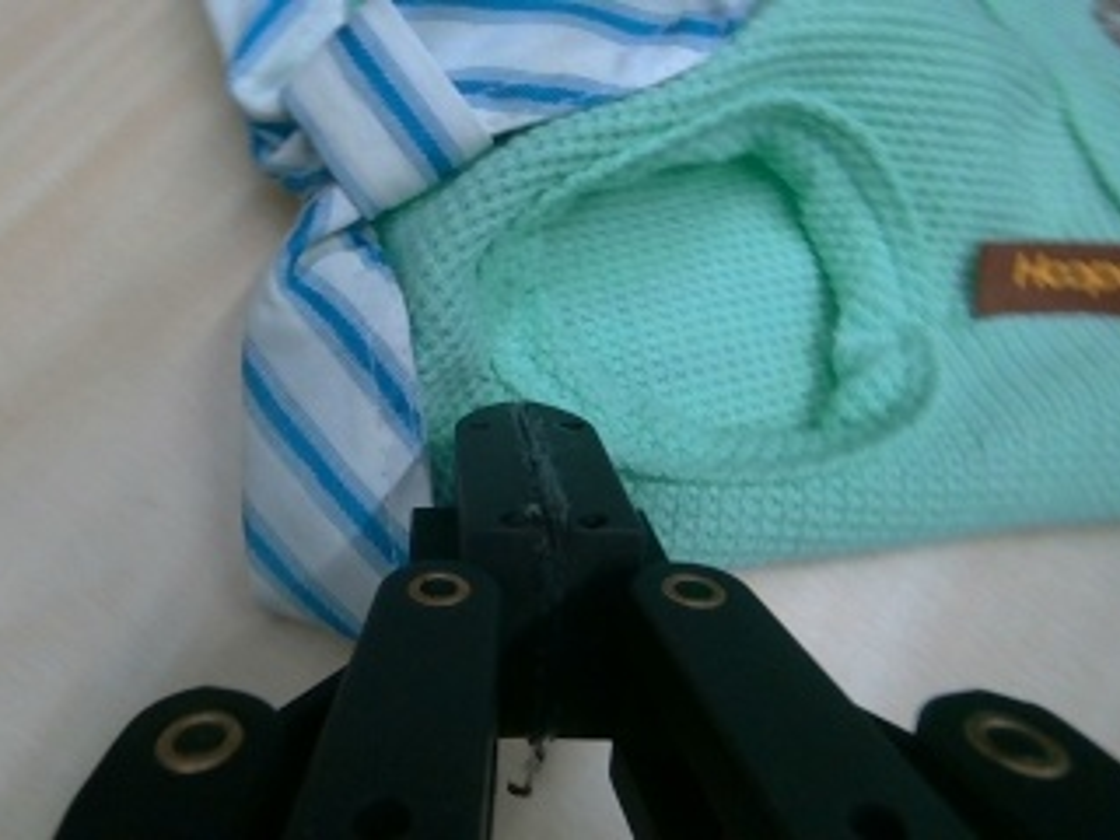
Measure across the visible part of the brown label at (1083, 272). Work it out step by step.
True size ≈ 1.1 cm
Endpoints: (1083, 246), (1083, 309)
Size in pixels = 309 − 246 = 63 px
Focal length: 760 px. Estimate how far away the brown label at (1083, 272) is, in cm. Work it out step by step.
Depth = focal length × true size ÷ size in pixels = 760 × 1.1 ÷ 63 = 13.3 cm
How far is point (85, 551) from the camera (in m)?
0.110
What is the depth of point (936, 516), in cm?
11.7
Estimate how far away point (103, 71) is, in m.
0.136
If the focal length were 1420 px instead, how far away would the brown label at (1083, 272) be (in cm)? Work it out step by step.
Depth = focal length × true size ÷ size in pixels = 1420 × 1.1 ÷ 63 = 24.8 cm
